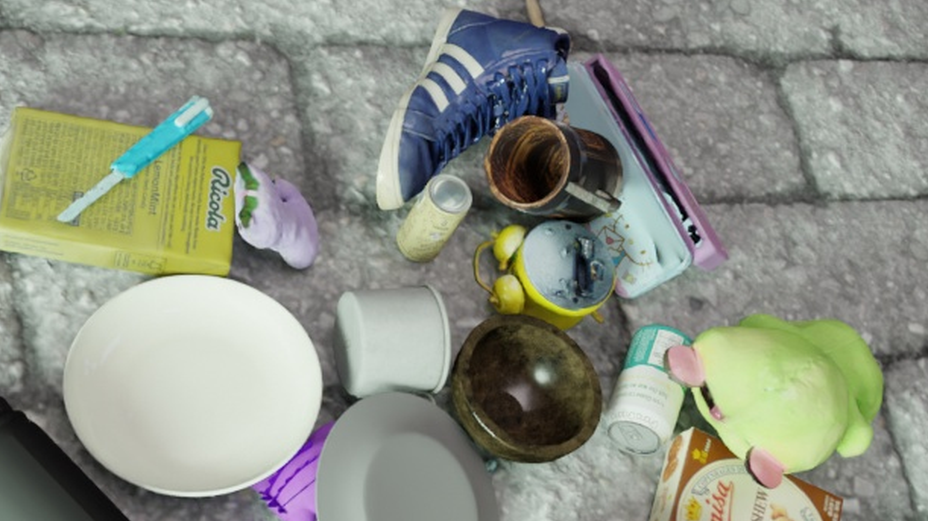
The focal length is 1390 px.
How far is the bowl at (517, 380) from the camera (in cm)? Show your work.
Edge pixels: (448, 391), (602, 391)
Actual span ≈ 11.9 cm
Span in the image = 602 − 448 = 154 px
Depth = focal length × actual span / span in the image = 1390 × 11.9 / 154 = 107.4 cm
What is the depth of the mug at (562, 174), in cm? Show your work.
Edge pixels: (485, 167), (622, 167)
Actual span ≈ 11.2 cm
Span in the image = 622 − 485 = 137 px
Depth = focal length × actual span / span in the image = 1390 × 11.2 / 137 = 113.6 cm
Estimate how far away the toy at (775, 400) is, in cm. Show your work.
Edge pixels: (672, 378), (883, 379)
Actual span ≈ 16.9 cm
Span in the image = √((883 − 672)² + (379 − 378)²) = 211 px
Depth = focal length × actual span / span in the image = 1390 × 16.9 / 211 = 111.3 cm
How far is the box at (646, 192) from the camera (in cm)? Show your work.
Edge pixels: (588, 59), (672, 277)
Actual span ≈ 20.6 cm
Span in the image = √((672 − 588)² + (277 − 59)²) = 234 px
Depth = focal length × actual span / span in the image = 1390 × 20.6 / 234 = 122.4 cm
